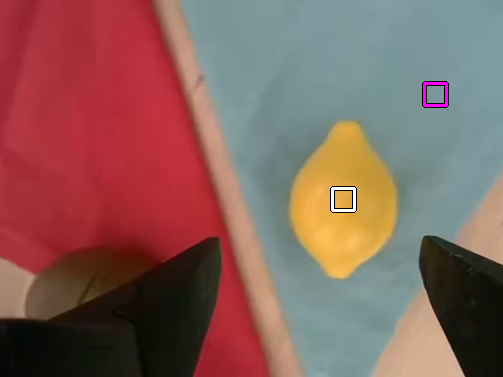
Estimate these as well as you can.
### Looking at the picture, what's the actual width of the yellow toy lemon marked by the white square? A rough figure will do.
46 millimetres

